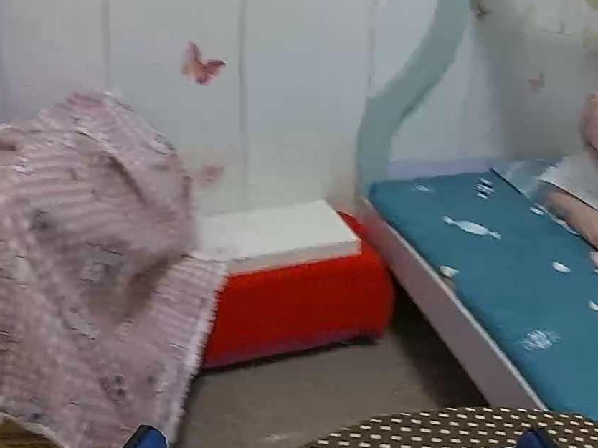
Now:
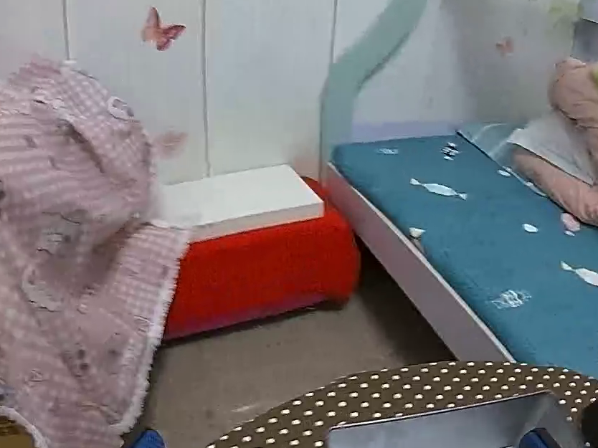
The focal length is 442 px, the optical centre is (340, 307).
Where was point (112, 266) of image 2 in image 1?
[152, 296]
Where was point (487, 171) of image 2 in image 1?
[519, 209]
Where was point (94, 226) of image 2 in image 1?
[134, 258]
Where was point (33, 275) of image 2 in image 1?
[75, 304]
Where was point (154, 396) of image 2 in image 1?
[189, 423]
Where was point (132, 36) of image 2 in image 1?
[172, 71]
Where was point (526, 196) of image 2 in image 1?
[558, 235]
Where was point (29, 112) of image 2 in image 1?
[72, 145]
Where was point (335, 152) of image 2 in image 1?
[371, 189]
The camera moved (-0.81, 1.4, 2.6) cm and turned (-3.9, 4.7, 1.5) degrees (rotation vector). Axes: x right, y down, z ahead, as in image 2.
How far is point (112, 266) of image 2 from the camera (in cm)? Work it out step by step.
Same point in image 1: (152, 296)
Lens distortion: too large to triangulate
Estimated depth: about 98.4 cm
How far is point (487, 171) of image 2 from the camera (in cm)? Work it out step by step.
Same point in image 1: (519, 209)
Lens distortion: too large to triangulate
Estimated depth: about 136.1 cm
